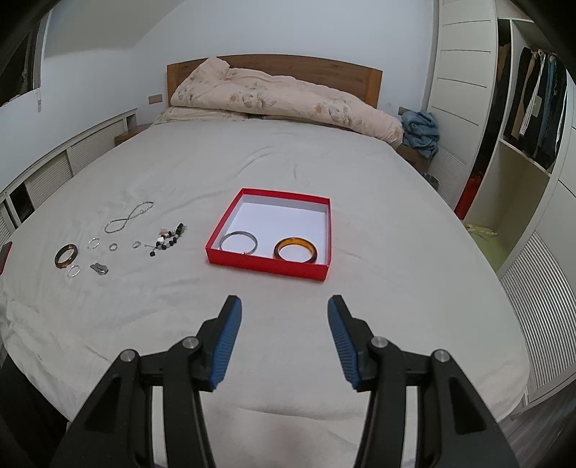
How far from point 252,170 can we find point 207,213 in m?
0.255

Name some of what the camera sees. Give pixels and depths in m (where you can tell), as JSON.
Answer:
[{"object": "amber bangle", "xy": [295, 250]}, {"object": "dark bangle", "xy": [66, 255]}, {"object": "red box", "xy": [266, 263], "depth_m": 0.348}, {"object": "wooden headboard", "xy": [360, 72], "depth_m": 1.326}, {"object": "rumpled duvet", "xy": [284, 97], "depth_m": 1.200}, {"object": "silver bangle", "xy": [239, 242]}]

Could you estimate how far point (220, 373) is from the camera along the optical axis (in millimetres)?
69

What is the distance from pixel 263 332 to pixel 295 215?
0.275m

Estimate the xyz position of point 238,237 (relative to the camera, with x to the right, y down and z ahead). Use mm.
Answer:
(-90, -10, 424)

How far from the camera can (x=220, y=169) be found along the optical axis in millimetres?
667

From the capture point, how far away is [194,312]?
297 millimetres

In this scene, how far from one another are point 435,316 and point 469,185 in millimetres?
1363

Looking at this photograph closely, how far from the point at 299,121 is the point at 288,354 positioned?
1.400 m

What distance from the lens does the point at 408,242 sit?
46.2 cm

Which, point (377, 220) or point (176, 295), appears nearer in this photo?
point (176, 295)

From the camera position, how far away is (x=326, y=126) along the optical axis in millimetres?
1279

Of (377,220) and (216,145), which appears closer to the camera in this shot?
(377,220)

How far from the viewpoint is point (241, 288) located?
0.339 metres

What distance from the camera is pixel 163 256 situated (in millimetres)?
374

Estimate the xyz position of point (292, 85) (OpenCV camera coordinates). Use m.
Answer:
(0.053, -1.143, 1.319)

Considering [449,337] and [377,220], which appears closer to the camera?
[449,337]

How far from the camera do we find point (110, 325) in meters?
0.251
